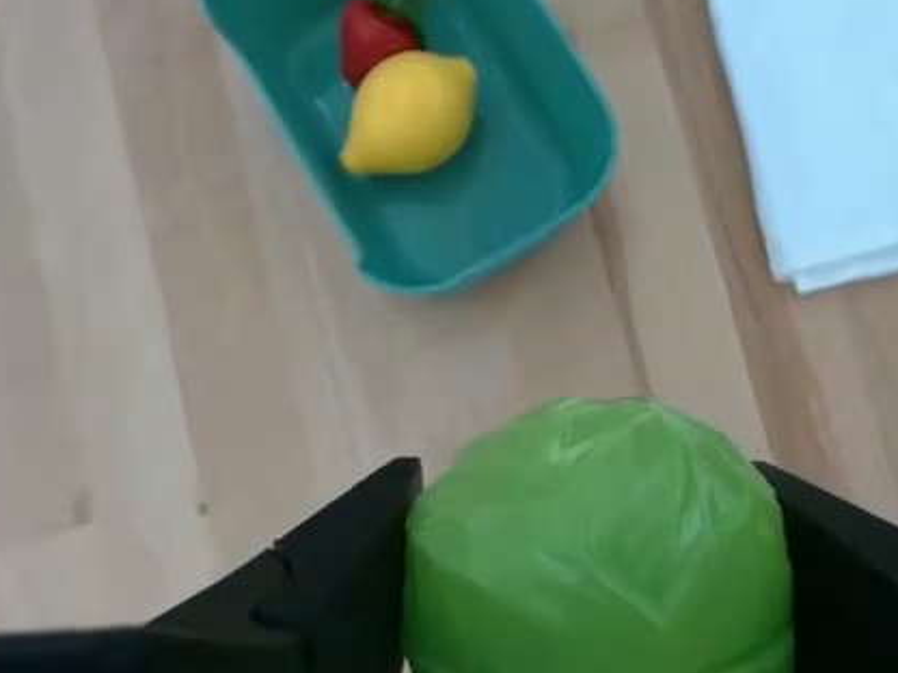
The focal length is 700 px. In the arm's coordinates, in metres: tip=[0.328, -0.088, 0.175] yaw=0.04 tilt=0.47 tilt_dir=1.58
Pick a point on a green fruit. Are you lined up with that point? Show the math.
Green fruit: at (594, 570)
Going straight down, the gripper lands at: (594, 499)
Offset right in the image: about -0.004 m
Offset up in the image: about -0.005 m
Image right, in the arm's axes = (cos(yaw), sin(yaw)) = (cos(0.04), sin(0.04)) = (0.999, 0.040)
Image up, in the arm's axes = (-sin(yaw), cos(yaw)) = (-0.040, 0.999)
Move = offset right * image right + offset up * image up = -0.004 * (0.999, 0.040) + (-0.005) * (-0.040, 0.999) = (-0.004, -0.005) m
New position = tip + move = (0.328, -0.088) + (-0.004, -0.005) = (0.324, -0.093) m
Distance to move = sqrt((-0.004)^2 + (-0.005)^2) = 0.006 m
Lined up (within 0.02 m)? 0.006 < 0.02, so yes
